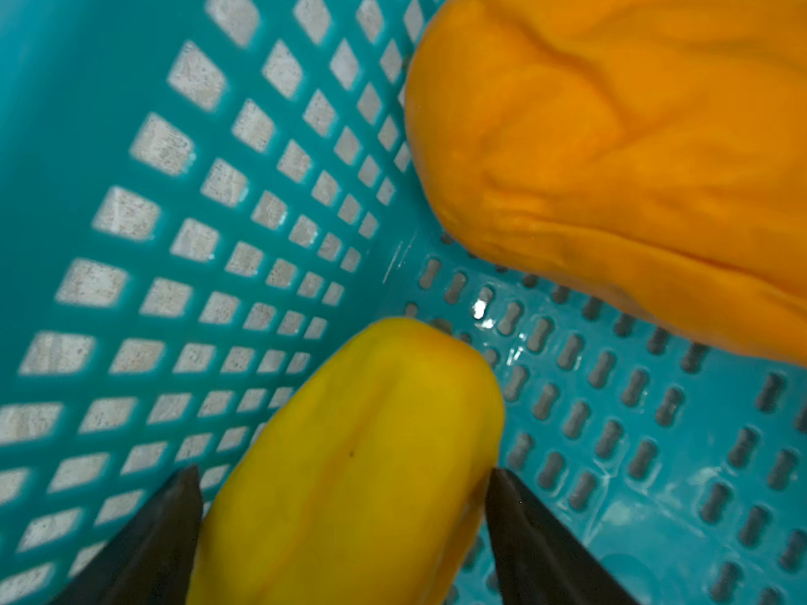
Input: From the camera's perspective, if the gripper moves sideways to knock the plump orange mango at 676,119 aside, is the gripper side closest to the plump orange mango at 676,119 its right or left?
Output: Right.
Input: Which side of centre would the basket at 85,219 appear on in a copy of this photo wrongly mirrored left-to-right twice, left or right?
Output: Left.
